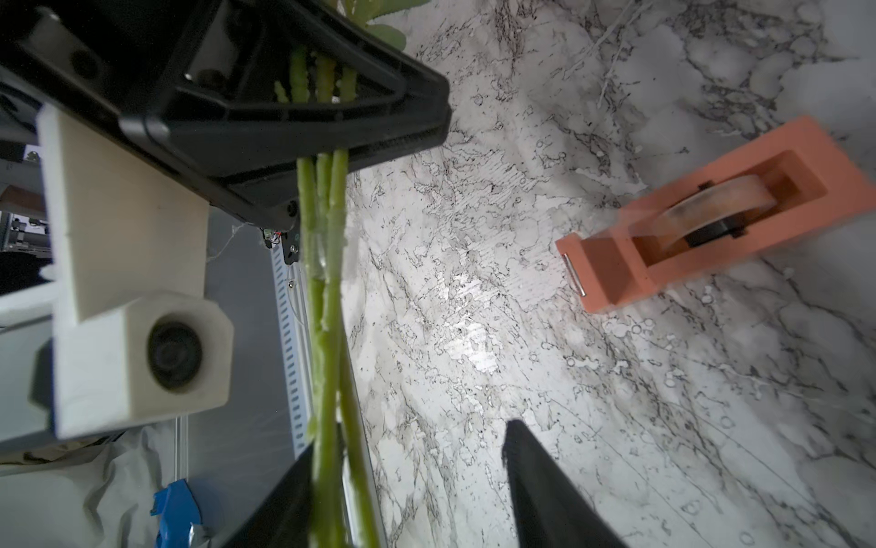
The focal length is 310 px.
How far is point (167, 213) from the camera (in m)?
0.11
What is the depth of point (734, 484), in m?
0.17
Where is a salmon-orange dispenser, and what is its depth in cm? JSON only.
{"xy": [786, 185], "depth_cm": 14.0}
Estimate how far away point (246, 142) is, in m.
0.09
